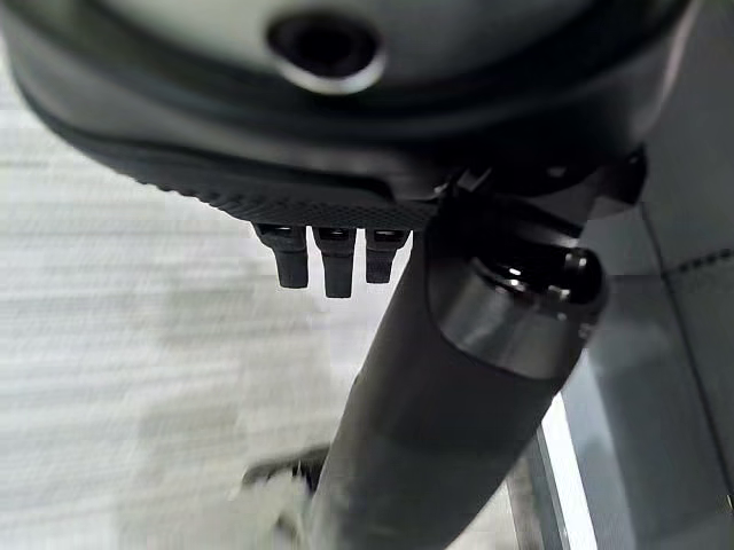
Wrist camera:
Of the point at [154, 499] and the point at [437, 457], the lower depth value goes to the point at [437, 457].
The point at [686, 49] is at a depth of 0.597 metres.
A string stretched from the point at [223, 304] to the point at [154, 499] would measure 0.298 metres.
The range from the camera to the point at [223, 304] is 0.593 metres.
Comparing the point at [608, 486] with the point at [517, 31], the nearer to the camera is the point at [517, 31].
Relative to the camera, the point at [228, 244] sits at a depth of 0.620 metres.
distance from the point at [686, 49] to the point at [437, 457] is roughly 0.857 metres
